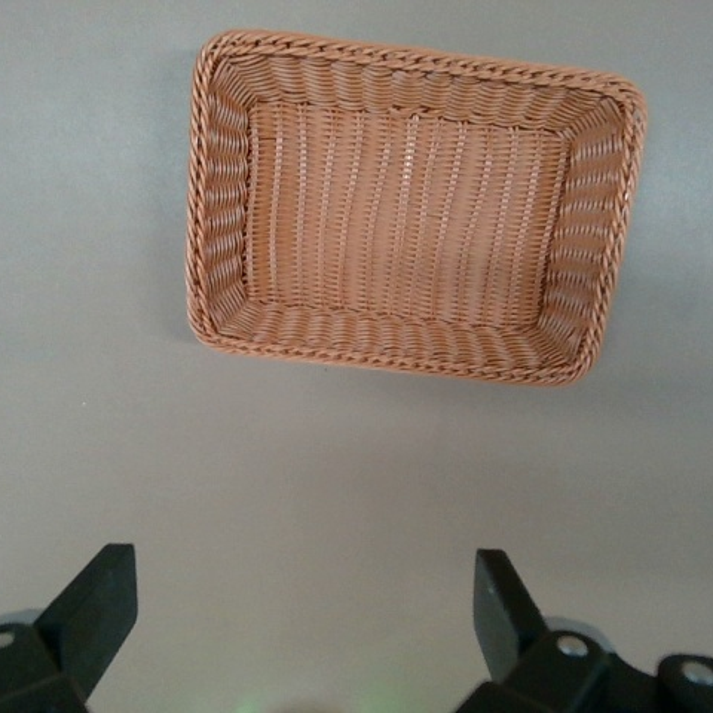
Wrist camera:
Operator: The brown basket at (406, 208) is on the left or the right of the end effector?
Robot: Right.
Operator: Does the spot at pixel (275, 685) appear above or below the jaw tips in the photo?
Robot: Below.
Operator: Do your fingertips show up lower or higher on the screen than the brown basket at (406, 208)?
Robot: Lower.
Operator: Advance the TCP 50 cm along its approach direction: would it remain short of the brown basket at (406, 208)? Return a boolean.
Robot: False
